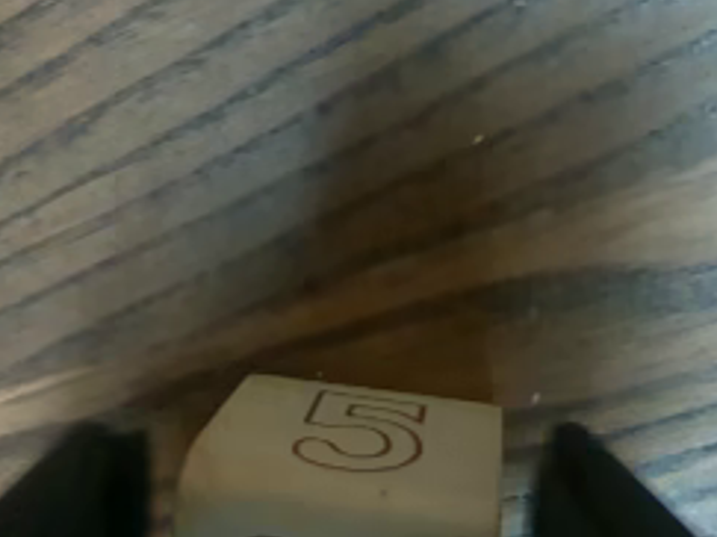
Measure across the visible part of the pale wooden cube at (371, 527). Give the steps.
True size ≈ 3.0 cm
Edges: (175, 518), (497, 533)
Size in the image = √((497 - 175)² + (533 - 518)²) = 322 px
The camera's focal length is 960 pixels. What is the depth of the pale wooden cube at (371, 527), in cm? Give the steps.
Depth = focal length × true size / size in the image = 960 × 3.0 / 322 = 8.9 cm
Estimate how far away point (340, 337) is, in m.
0.116
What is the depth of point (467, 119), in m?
0.110
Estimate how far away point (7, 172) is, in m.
0.123
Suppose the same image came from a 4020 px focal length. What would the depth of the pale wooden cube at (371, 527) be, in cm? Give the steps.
Depth = focal length × true size / size in the image = 4020 × 3.0 / 322 = 37.5 cm
